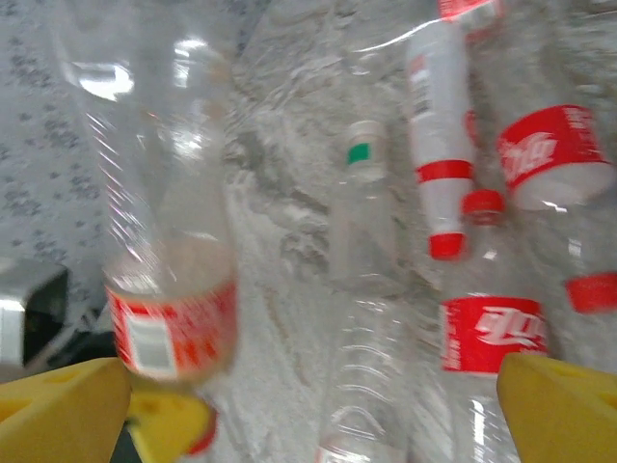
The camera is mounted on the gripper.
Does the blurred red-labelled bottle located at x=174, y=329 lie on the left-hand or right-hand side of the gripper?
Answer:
left
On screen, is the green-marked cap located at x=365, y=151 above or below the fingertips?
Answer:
above
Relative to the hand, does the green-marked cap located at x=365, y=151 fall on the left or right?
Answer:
right
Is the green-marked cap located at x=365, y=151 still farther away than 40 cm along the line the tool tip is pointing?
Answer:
no
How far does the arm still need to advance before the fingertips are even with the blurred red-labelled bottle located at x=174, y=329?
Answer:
6.4 cm
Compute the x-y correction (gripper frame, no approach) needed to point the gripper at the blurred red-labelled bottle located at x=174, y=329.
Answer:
6.1 cm to the left, 3.9 cm down
